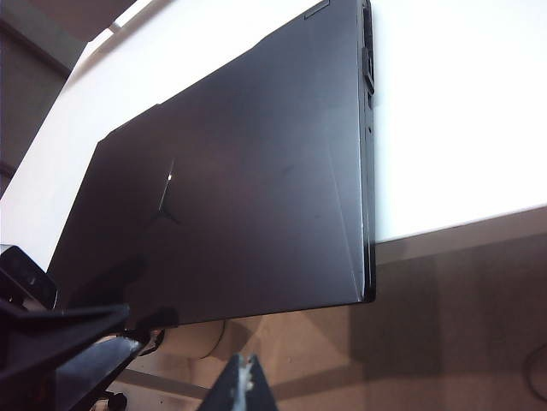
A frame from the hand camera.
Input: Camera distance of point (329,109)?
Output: Approximately 9.8 in.
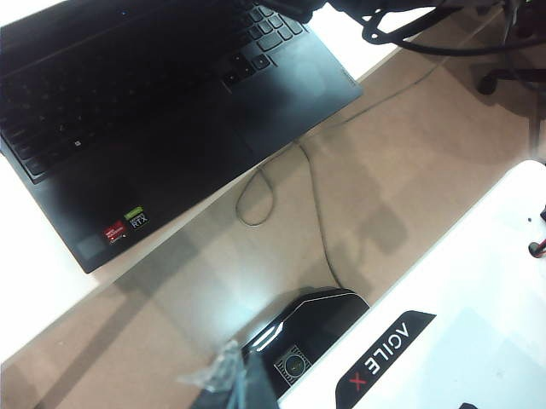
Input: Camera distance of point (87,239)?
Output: Approximately 14.0 in.
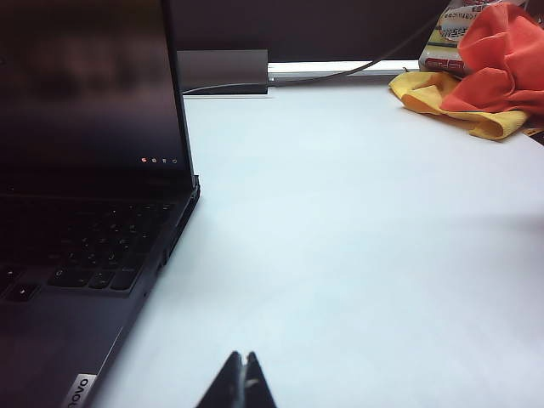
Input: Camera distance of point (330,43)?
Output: Approximately 29.5 in.
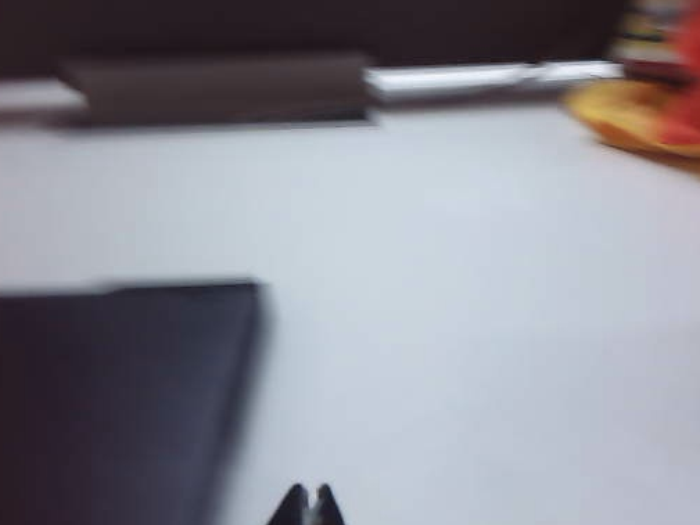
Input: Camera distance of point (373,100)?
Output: Approximately 30.4 in.
